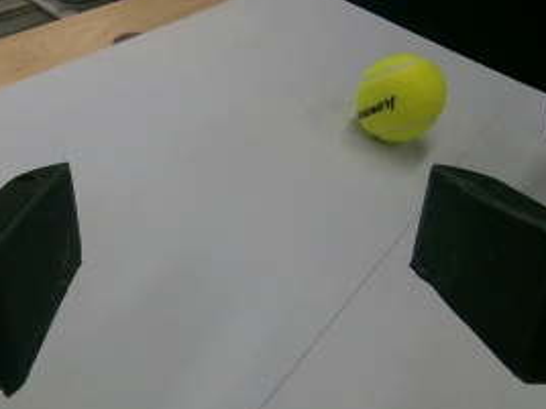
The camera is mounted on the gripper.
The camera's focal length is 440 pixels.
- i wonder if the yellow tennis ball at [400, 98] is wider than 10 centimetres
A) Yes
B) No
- B
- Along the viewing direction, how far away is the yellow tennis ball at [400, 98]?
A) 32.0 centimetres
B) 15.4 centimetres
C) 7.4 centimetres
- A
